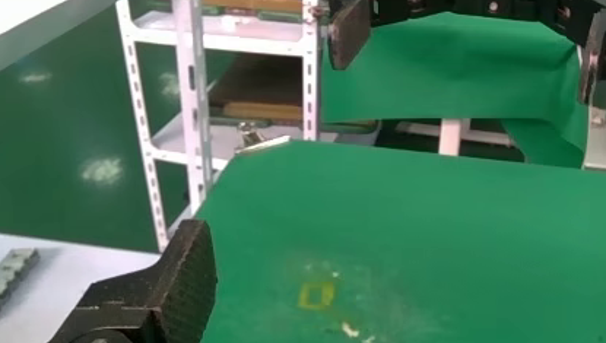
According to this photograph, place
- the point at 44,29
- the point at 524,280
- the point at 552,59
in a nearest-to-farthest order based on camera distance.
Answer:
the point at 44,29
the point at 524,280
the point at 552,59

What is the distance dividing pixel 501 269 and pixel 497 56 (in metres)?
0.883

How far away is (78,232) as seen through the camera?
2168 millimetres

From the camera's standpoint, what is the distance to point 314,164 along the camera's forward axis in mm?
806

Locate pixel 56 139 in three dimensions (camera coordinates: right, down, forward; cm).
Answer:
(-98.8, -12.7, 269.3)

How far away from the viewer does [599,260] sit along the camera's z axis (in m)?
0.635

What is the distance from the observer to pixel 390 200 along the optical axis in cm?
73.2

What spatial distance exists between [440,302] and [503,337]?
6.8cm

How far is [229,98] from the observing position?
6.745 feet

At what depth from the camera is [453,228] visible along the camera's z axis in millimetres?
686

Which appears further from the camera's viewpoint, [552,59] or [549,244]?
[552,59]

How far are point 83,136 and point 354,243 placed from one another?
226.0 cm

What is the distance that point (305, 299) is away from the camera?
1.948 ft

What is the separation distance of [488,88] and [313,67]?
0.410 metres

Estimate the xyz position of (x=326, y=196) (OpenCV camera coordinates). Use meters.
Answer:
(0.029, 0.029, 0.742)

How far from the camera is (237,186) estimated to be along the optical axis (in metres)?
0.763

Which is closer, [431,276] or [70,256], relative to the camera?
[431,276]

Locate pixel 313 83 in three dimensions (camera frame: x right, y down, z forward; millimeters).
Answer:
(29, -207, 1525)

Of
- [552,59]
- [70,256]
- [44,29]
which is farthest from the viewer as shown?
[552,59]

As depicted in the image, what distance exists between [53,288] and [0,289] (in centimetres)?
5.6

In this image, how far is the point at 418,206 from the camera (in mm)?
723

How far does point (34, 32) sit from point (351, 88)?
3.716ft
